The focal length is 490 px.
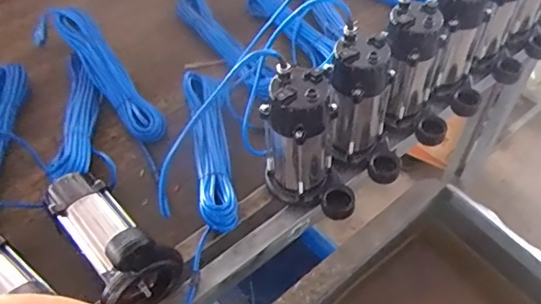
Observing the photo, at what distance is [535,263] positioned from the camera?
796mm

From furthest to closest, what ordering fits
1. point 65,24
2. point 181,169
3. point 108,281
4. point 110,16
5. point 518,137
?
point 518,137 > point 110,16 > point 65,24 > point 181,169 > point 108,281

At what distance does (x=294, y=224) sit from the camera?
829 mm

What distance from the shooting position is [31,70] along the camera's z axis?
1.09 metres

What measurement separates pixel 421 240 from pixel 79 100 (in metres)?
0.73

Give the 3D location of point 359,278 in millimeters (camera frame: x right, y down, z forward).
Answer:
(160, 226, 865)

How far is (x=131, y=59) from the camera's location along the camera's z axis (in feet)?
3.73

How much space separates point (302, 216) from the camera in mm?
829

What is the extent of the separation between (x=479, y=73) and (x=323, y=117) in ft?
1.65

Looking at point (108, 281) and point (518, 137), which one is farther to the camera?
point (518, 137)

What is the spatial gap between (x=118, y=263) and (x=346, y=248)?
35.3 cm

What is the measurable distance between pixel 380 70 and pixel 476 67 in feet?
1.27

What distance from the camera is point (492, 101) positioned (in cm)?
136.6

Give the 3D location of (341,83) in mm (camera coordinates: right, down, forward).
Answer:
(110, -105, 762)

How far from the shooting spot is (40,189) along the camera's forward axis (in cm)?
86.2

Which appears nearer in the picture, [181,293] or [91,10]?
[181,293]

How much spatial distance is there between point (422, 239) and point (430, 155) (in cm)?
72.0

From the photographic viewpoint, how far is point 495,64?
1.01 m

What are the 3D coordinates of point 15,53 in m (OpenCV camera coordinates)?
(-0.518, -0.201, 1.070)

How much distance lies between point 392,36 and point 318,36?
297 millimetres

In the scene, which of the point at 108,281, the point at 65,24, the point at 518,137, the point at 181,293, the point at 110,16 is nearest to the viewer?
the point at 108,281

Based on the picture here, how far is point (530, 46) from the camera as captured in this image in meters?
1.06
